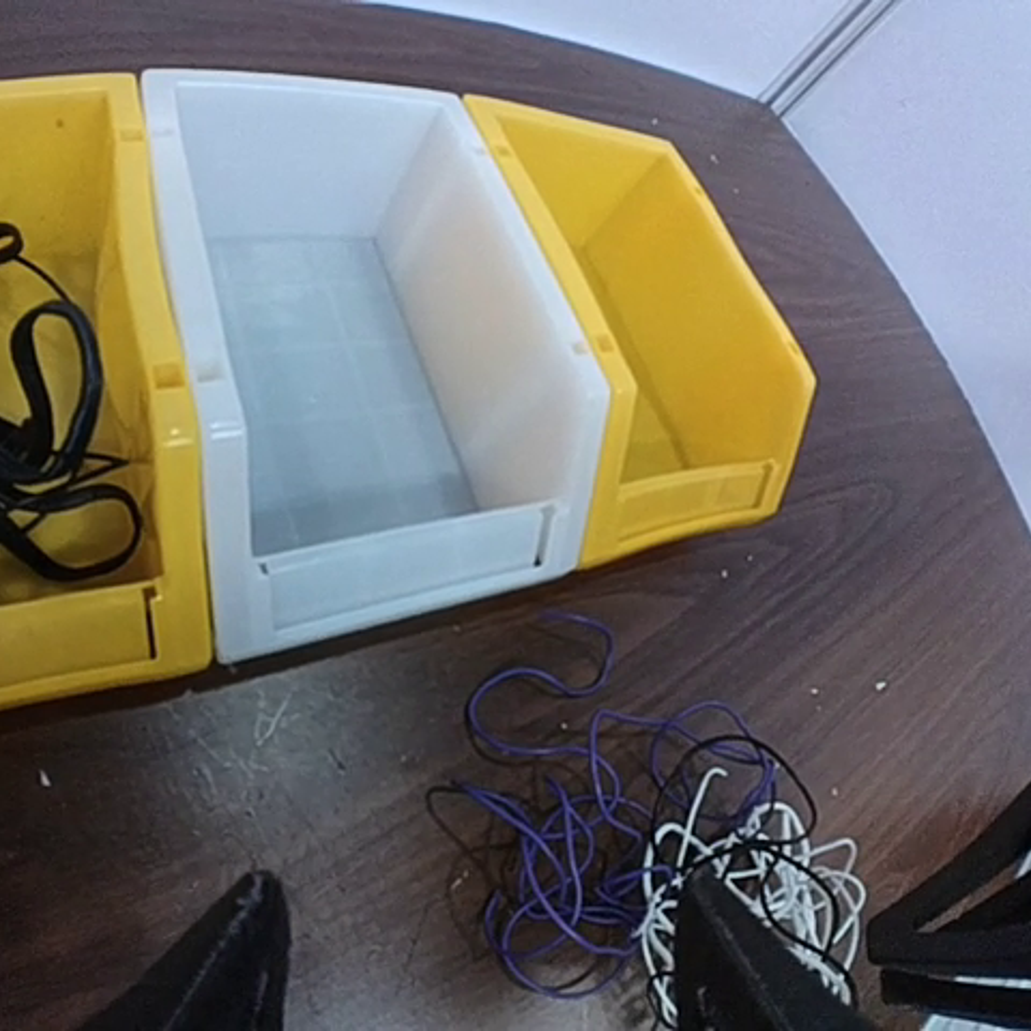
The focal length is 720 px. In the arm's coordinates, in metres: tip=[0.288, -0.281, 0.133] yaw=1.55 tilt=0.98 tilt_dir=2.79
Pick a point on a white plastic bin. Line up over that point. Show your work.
White plastic bin: pixel (338, 389)
Spot straight below the gripper: (300, 888)
Error right in the picture ≈ -0.006 m (as if seen from straight overhead; perspective puts the point's pixel right of the landing spot)
Error up in the picture ≈ 0.173 m
Picture right, in the arm's axes = (cos(yaw), sin(yaw)) = (cos(1.55), sin(1.55)) = (0.021, 1.000)
Picture up, in the arm's axes = (-sin(yaw), cos(yaw)) = (-1.000, 0.021)
Move = error right * picture right + error up * picture up = -0.006 * (0.021, 1.000) + 0.173 * (-1.000, 0.021) = (-0.173, -0.002) m
New position = tip + move = (0.288, -0.281) + (-0.173, -0.002) = (0.115, -0.283) m
Distance to move = sqrt((-0.173)^2 + (-0.002)^2) = 0.173 m
Lined up to begin with (within 0.02 m)? 0.173 >= 0.02, so no
